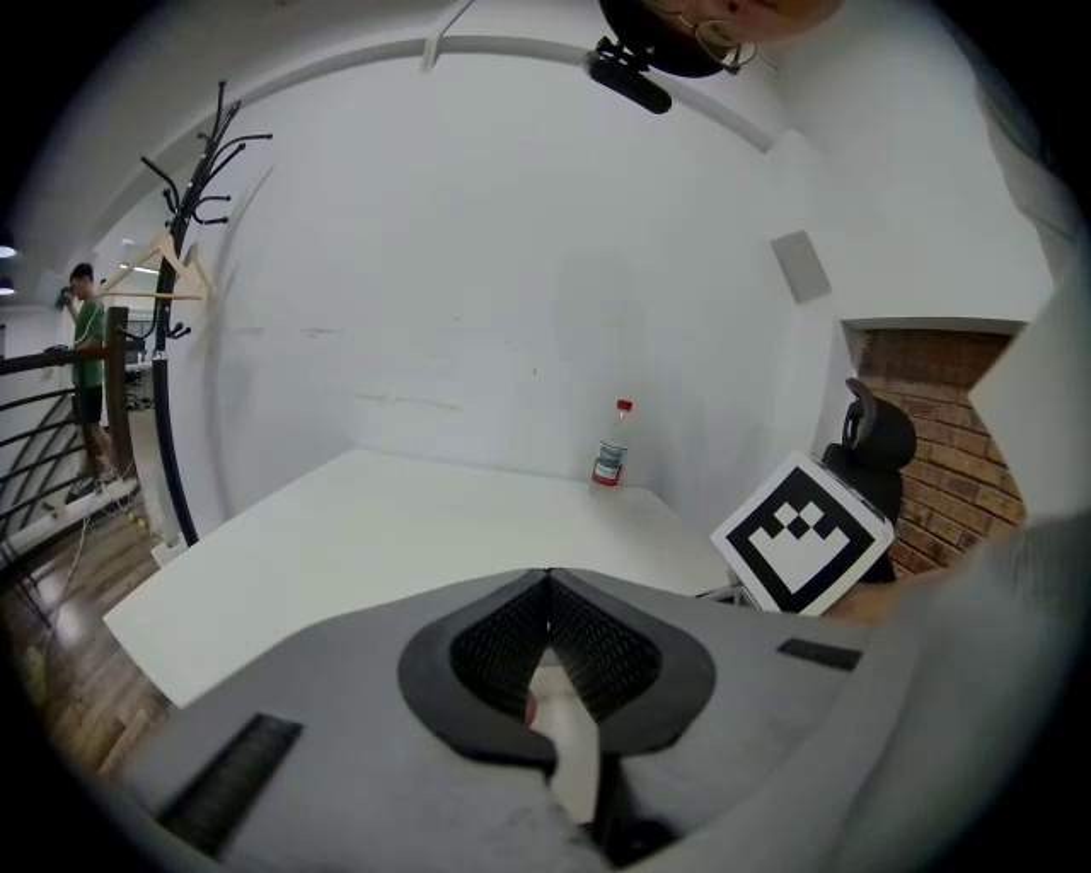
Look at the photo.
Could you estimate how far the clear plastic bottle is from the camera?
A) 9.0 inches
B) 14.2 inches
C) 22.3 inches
C) 22.3 inches
